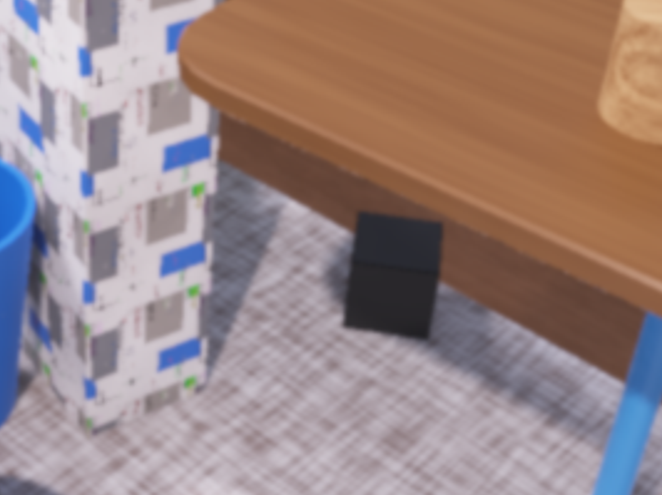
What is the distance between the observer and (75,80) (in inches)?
18.11

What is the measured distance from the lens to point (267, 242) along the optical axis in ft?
2.241

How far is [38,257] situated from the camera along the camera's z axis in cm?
54.5

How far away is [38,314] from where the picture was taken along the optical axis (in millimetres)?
567
